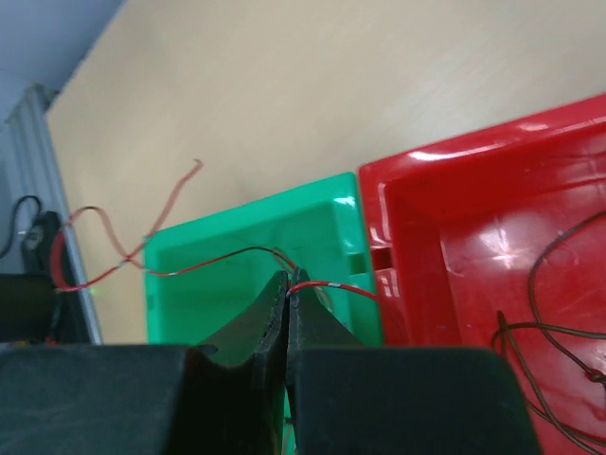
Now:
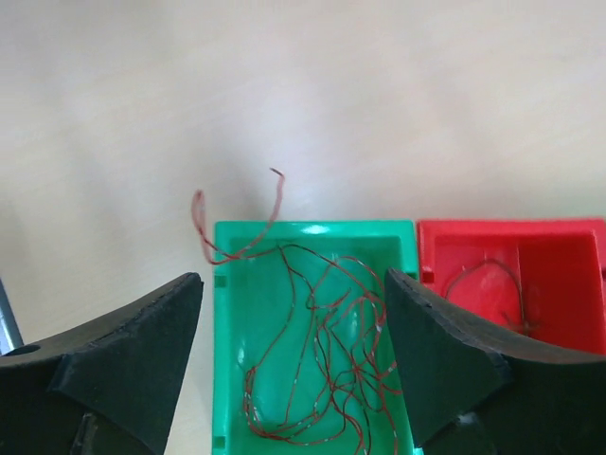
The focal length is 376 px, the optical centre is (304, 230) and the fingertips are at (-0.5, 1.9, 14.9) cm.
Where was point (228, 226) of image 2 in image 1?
[157, 238]
